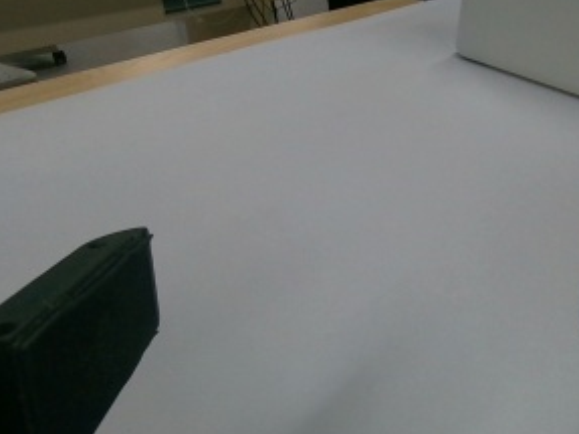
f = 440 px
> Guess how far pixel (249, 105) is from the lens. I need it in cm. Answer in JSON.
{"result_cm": 34.7}
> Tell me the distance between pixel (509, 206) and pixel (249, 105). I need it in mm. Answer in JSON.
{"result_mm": 205}
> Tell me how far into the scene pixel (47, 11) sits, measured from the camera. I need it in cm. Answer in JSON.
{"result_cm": 125.3}
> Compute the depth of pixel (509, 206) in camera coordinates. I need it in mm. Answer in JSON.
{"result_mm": 246}
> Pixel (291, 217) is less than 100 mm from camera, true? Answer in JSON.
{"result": false}
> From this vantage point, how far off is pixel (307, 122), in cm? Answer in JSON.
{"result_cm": 32.5}
